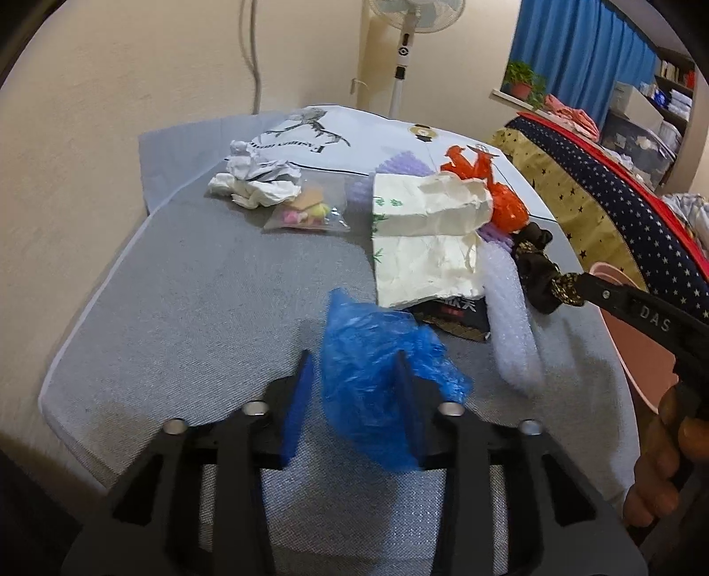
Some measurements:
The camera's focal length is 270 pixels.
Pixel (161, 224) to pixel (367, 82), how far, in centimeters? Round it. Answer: ~148 centimeters
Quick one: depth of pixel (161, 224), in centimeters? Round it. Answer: ~20 centimeters
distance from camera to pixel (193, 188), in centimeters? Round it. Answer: ~24 centimeters
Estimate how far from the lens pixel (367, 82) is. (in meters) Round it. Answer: ~1.18 meters
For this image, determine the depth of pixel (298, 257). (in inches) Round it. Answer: ~8 inches
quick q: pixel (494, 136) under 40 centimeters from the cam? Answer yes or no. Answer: no
